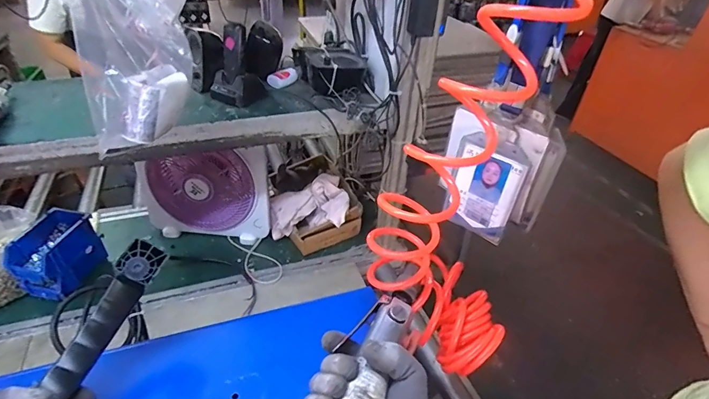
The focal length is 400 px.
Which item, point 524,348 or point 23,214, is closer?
point 23,214

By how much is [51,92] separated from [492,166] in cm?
82.4

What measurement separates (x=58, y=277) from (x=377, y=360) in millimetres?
806

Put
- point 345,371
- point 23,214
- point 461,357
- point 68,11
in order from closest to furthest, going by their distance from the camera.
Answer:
point 345,371 < point 461,357 < point 23,214 < point 68,11

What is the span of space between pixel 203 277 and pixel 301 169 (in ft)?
1.277

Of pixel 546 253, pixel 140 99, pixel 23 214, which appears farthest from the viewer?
pixel 546 253

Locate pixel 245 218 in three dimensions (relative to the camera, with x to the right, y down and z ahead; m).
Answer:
(-0.283, 0.050, 1.005)

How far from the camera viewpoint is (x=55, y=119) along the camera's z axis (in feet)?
2.350

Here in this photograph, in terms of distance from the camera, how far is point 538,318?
2.294 meters

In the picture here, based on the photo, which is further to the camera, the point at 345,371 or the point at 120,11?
the point at 120,11

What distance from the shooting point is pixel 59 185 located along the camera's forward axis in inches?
70.00

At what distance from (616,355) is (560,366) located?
0.270 metres

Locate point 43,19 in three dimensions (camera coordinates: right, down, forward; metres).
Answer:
(-1.091, -0.630, 1.338)

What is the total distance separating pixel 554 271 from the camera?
7.639ft

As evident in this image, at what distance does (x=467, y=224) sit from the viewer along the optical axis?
47.2cm

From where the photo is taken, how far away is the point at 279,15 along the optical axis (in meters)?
1.108

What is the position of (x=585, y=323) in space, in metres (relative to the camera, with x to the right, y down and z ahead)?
(1.240, 0.670, 2.185)

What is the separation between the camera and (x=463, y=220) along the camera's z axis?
0.473 metres

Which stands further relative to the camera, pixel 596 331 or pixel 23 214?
pixel 596 331

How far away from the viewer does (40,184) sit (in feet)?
3.778

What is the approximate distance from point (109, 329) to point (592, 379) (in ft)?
7.826

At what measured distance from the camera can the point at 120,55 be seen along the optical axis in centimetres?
50.6

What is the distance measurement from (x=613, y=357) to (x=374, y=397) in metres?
2.294
